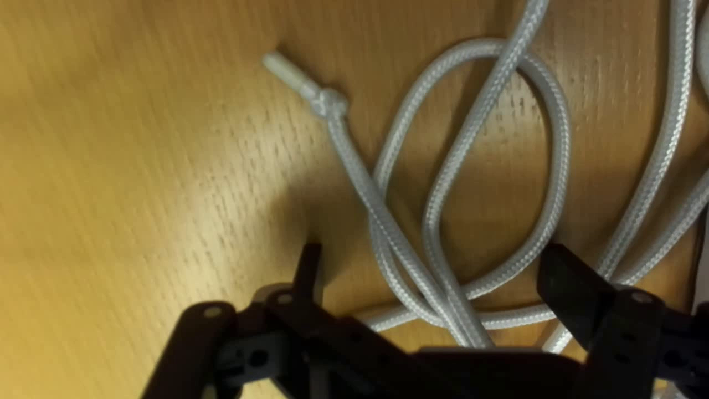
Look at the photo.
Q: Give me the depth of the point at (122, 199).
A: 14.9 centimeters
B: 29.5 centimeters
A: A
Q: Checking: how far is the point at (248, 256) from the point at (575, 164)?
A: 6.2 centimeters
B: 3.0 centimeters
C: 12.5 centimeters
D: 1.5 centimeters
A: C
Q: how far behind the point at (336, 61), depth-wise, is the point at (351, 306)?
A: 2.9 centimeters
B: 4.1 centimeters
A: A
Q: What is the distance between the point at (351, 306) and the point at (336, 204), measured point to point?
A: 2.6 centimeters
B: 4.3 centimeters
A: B
